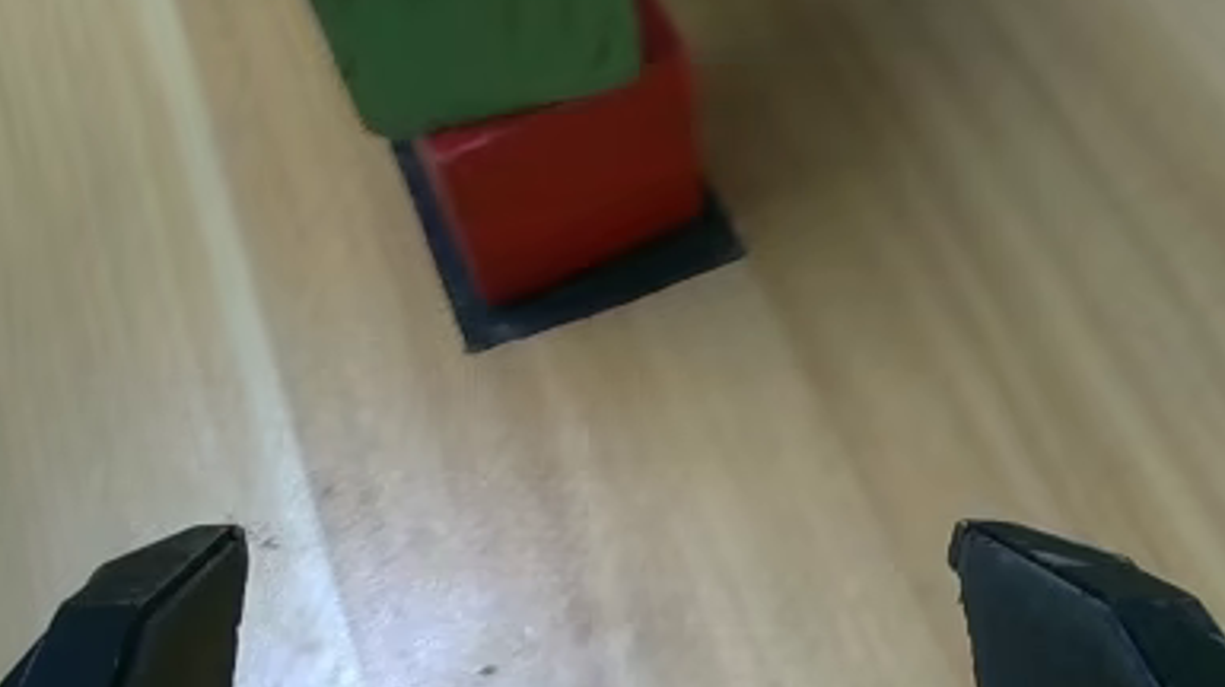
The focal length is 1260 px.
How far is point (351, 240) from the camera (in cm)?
22.1
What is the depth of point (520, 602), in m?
0.189
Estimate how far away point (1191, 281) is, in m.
0.189
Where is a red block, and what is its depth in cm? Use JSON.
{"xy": [545, 189], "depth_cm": 18.8}
